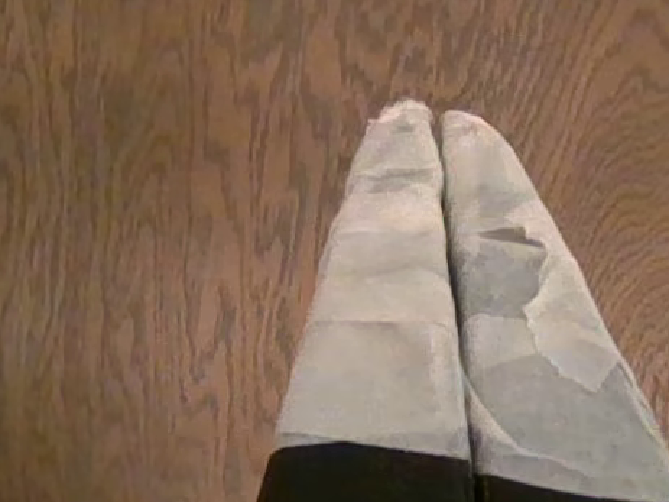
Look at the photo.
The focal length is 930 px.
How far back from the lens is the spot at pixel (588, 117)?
Somewhere near 0.654 m.

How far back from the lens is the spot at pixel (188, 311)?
Somewhere near 0.632 m.

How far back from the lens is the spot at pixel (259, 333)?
Somewhere near 0.634 m.

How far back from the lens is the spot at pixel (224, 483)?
Somewhere near 0.634 m.

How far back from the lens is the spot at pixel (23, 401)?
Somewhere near 0.627 m.

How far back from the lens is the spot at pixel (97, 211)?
Somewhere near 0.630 m.

